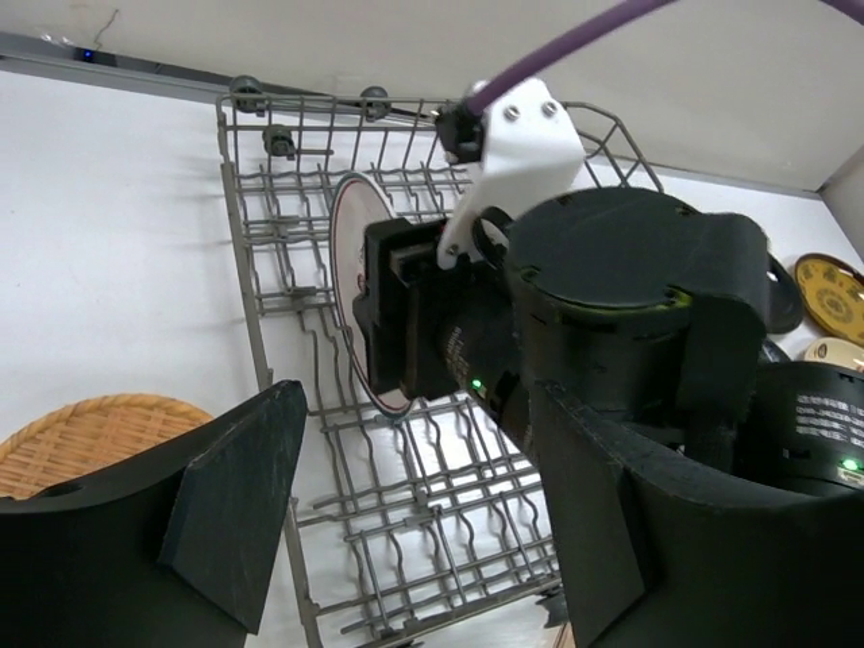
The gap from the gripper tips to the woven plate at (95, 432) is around 30.8cm.
